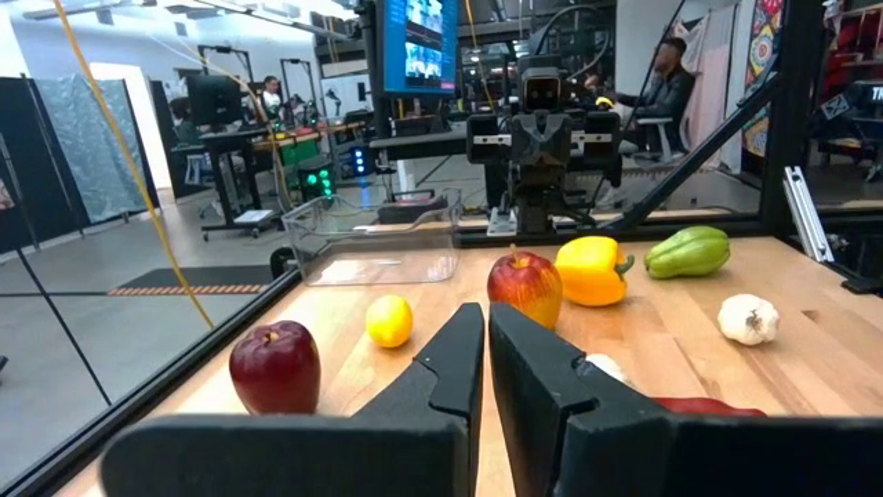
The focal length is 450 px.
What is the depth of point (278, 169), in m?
4.611
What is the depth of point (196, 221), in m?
5.003
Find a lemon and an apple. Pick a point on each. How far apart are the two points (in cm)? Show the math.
Lemon: pixel (391, 318), depth ≈ 46.5 cm
Apple: pixel (273, 358), depth ≈ 34.4 cm
Difference across the image ≈ 7.7 cm
Depth difference = 46.5 − 34.4 = 12.1 cm
Distance = √(difference across the image² + depth difference²) = √(7.7² + 12.1²) = 14.3 cm
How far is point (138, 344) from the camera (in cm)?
243.0
